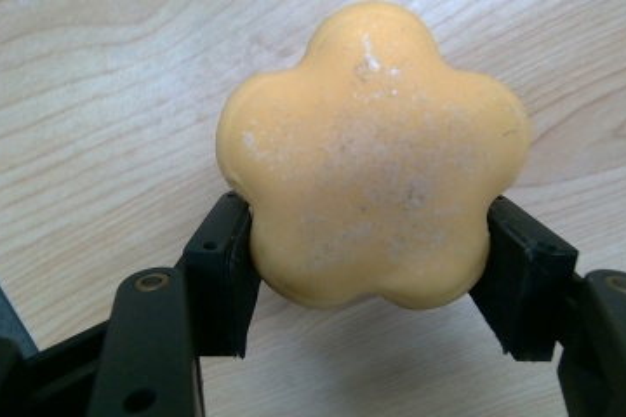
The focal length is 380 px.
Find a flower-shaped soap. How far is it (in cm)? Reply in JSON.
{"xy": [374, 139], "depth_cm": 7.2}
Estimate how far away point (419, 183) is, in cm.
7.4
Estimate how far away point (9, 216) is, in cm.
12.8
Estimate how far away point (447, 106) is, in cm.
7.2
